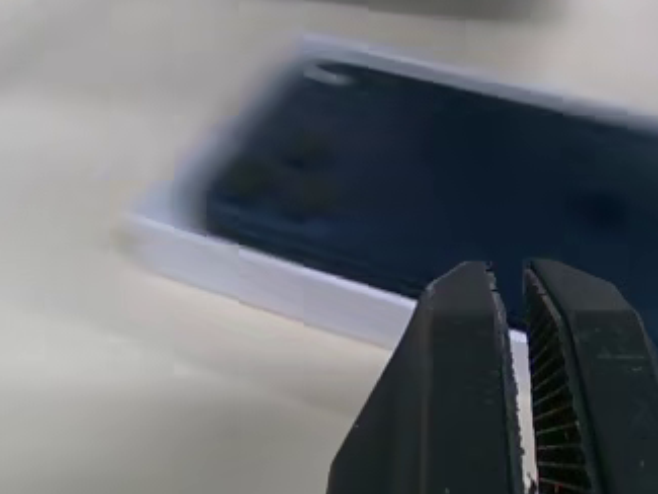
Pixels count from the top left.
* **depth gap the spot at (199, 225) vs the spot at (432, 351) (centimetres):** 11.3
* **the spot at (144, 207) depth value (centimetres):** 21.3
* **the spot at (229, 221) depth value (centimetres):** 18.3
